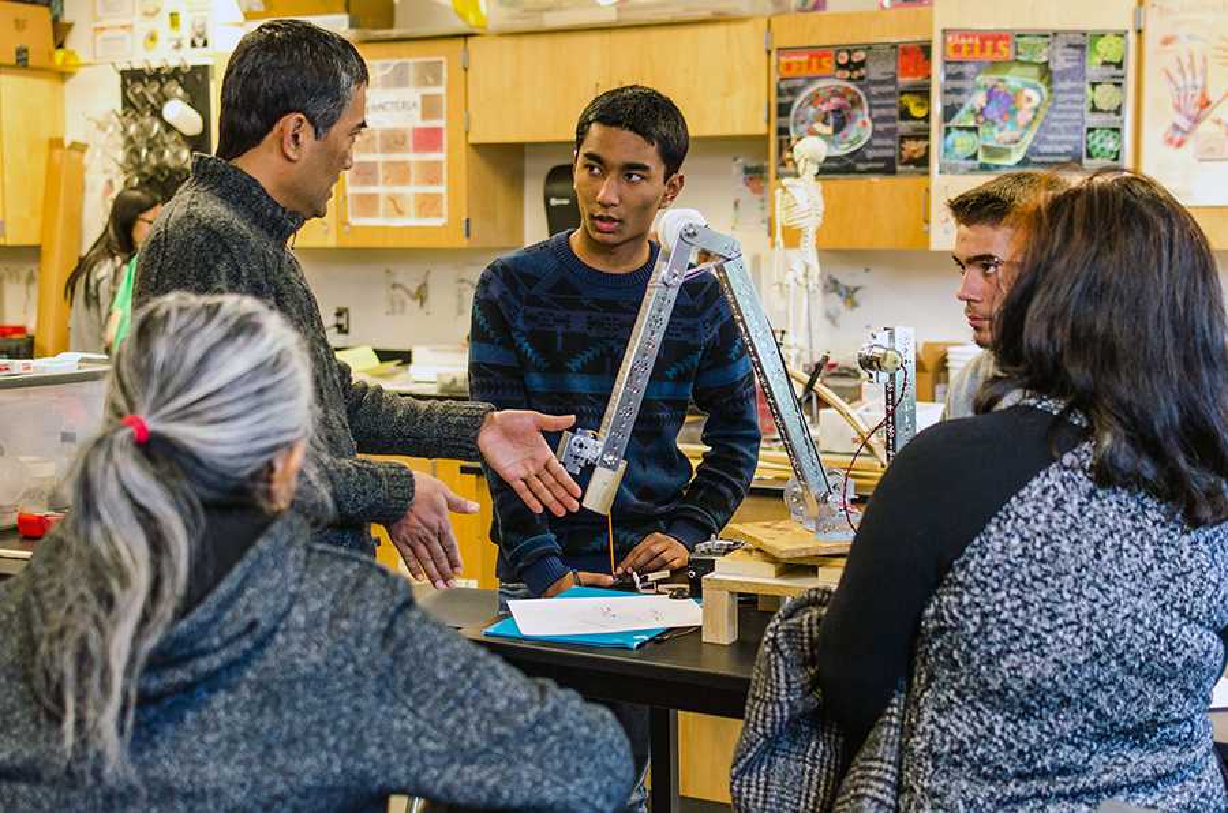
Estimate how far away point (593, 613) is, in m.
2.180
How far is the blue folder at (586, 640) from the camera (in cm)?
207.8
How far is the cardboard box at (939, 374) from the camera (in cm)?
480.9
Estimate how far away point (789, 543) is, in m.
2.120
